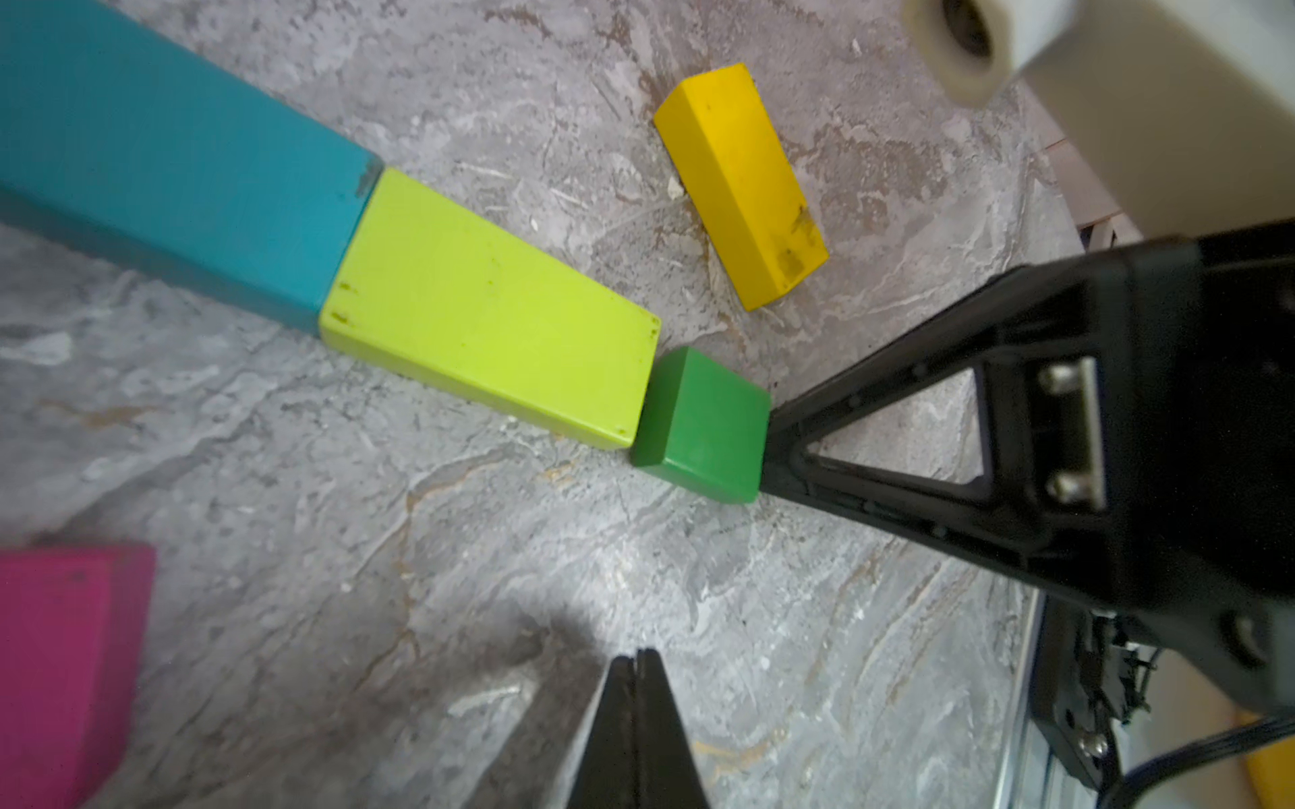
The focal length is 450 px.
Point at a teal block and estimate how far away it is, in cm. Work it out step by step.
Position in the image: (159, 166)
Opposite edges: (122, 263), (200, 58)
Size in pixels = sqrt((200 - 122)**2 + (263 - 58)**2) = 219 px
Real size ~ 3.0 cm
Distance from the camera = focal length * real size / size in pixels = 450 * 3.0 / 219 = 6.2 cm
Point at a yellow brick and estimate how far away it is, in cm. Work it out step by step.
Position in the image: (452, 305)
Opposite edges: (347, 251), (646, 378)
Size in pixels = sqrt((646 - 347)**2 + (378 - 251)**2) = 325 px
Real size ~ 5.8 cm
Distance from the camera = focal length * real size / size in pixels = 450 * 5.8 / 325 = 8.0 cm
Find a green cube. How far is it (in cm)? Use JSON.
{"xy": [703, 425], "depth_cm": 10.7}
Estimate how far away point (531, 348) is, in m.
0.086
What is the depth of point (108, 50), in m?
0.061
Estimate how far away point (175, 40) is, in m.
0.076
